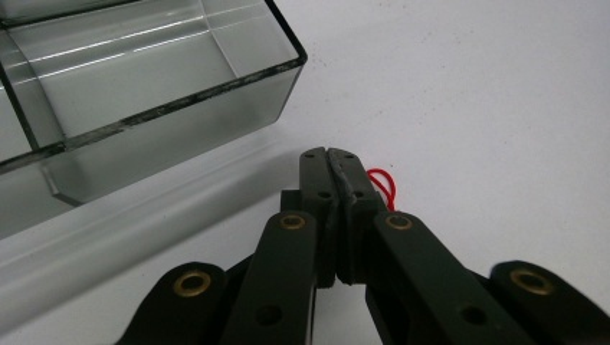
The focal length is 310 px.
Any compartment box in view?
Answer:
yes
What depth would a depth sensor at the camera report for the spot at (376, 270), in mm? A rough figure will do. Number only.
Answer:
71
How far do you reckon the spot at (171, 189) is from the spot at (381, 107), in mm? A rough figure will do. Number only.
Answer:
86
